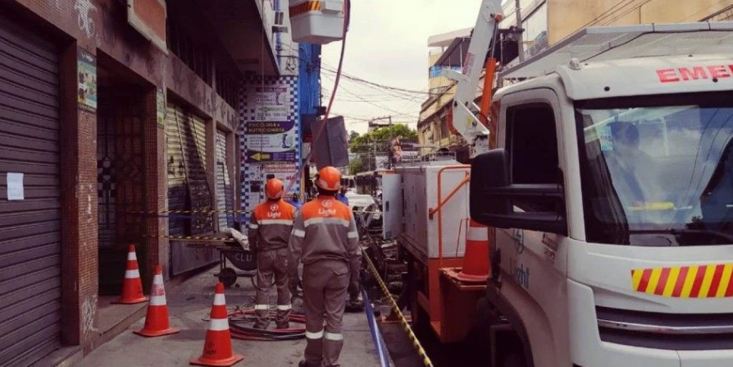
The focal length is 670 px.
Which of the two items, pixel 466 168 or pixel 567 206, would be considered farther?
pixel 466 168

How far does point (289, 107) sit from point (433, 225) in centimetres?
1386

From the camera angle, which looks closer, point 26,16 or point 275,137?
point 26,16

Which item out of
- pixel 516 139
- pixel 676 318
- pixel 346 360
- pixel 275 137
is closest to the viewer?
pixel 676 318

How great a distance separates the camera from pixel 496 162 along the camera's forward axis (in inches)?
137

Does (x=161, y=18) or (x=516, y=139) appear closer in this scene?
(x=516, y=139)

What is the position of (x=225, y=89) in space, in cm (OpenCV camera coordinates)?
(-381, -254, 1815)

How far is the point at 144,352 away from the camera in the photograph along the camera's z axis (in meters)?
7.10

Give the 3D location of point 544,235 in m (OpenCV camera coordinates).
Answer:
(0.97, 0.28, 3.66)

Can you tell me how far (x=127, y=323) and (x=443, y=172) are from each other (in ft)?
14.0

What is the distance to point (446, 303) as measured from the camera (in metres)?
6.60

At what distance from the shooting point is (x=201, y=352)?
7.14 metres

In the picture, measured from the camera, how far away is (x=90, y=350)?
6.97 m

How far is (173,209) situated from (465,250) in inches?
247

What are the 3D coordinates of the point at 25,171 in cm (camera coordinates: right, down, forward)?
(-299, -11, 590)

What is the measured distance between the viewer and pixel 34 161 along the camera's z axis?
611 cm

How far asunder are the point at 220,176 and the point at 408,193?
8427 millimetres

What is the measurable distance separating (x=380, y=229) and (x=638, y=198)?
12011mm

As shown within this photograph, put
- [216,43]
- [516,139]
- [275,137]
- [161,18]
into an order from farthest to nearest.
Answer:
1. [275,137]
2. [216,43]
3. [161,18]
4. [516,139]

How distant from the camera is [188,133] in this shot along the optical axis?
12.7 meters

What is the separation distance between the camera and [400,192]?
9.26 m

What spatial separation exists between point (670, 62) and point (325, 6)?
5351 mm

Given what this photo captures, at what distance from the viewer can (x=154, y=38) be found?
28.7 ft
